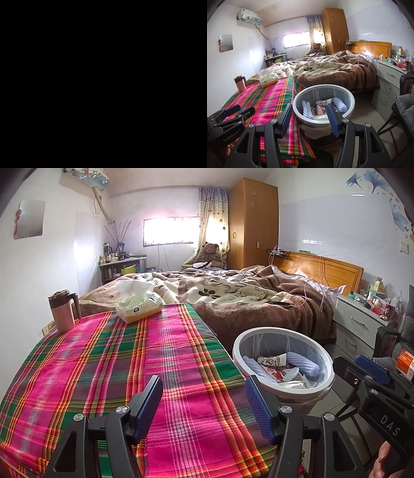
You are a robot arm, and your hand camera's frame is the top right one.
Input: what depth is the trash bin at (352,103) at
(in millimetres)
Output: 239 millimeters
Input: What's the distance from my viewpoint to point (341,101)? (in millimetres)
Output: 308 millimeters
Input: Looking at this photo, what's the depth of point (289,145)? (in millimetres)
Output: 147 millimeters
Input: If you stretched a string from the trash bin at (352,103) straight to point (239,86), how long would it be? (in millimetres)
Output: 764 millimeters
